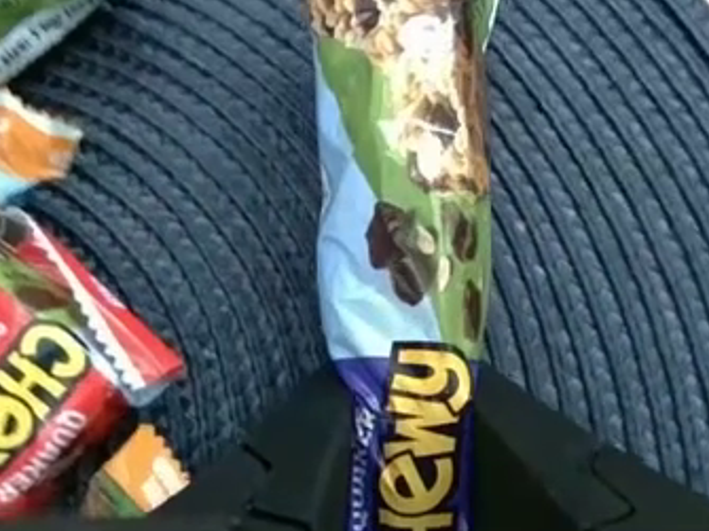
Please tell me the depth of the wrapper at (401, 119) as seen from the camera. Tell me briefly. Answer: The camera is separated from the wrapper at (401, 119) by 4.0 in.
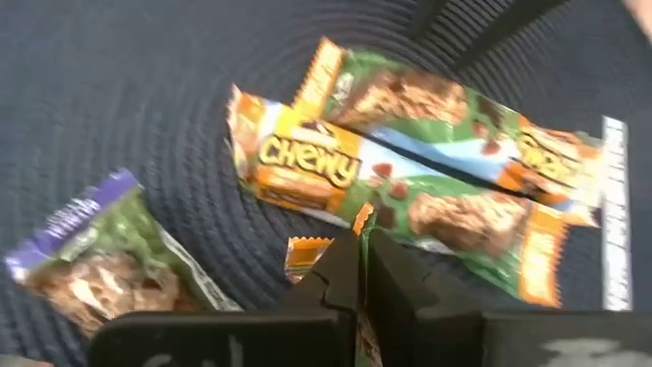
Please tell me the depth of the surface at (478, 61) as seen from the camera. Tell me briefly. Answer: The camera is separated from the surface at (478, 61) by 6.3 in.
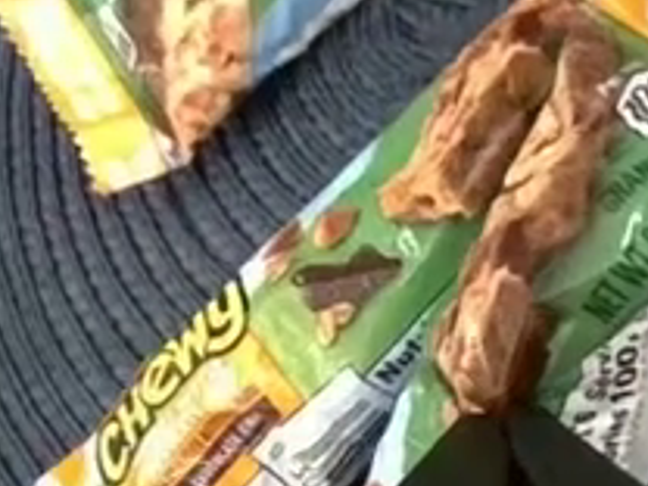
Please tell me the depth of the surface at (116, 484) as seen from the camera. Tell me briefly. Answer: The camera is separated from the surface at (116, 484) by 6.0 in.
